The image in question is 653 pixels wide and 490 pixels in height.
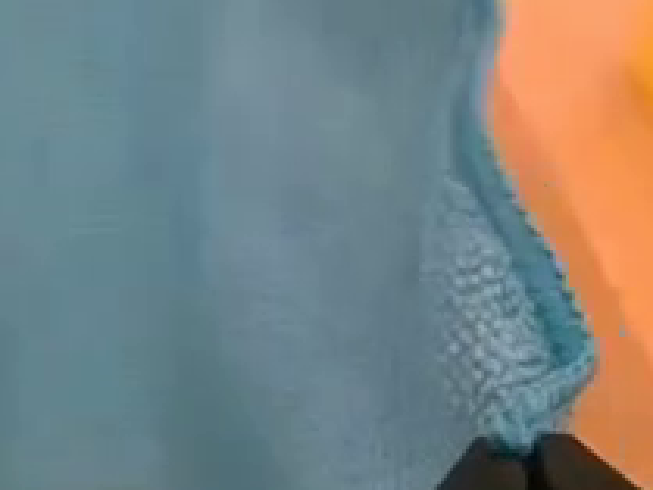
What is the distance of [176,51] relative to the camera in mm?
249

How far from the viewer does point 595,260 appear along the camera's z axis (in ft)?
0.844

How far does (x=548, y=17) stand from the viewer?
33.7 cm

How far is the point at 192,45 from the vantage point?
0.821 ft

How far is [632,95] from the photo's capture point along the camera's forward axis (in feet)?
1.036

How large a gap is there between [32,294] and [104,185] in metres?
0.032

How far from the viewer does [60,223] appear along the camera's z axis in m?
0.214

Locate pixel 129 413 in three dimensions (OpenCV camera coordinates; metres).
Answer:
(-0.035, 0.031, 0.187)

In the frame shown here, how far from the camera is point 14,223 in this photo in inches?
8.34

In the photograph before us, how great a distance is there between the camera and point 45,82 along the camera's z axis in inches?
9.48

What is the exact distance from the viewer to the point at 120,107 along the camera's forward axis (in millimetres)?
238

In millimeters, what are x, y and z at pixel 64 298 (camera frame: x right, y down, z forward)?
(-50, 11, 202)

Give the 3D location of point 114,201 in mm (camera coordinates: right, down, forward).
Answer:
(-44, -9, 219)
